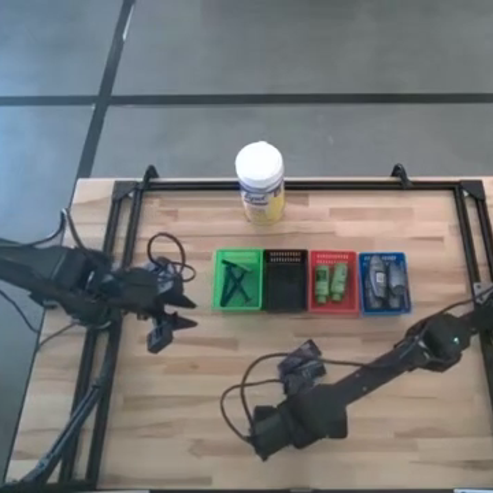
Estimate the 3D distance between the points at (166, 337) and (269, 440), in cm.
24.2
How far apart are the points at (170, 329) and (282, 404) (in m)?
0.232
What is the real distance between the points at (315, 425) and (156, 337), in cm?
30.0
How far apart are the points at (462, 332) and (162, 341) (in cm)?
51.9
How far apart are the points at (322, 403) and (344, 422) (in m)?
0.199
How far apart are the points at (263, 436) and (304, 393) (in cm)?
10.4
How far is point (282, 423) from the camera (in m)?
0.736
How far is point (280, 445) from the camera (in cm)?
73.6
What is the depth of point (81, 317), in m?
0.896
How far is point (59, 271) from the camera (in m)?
0.682
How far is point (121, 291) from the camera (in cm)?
66.7
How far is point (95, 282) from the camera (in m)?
0.695
